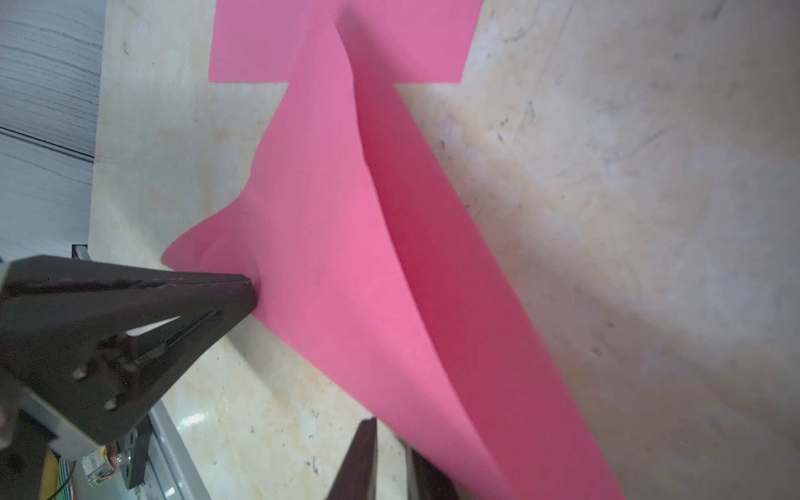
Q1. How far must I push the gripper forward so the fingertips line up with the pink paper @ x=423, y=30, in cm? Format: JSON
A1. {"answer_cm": 4.8}

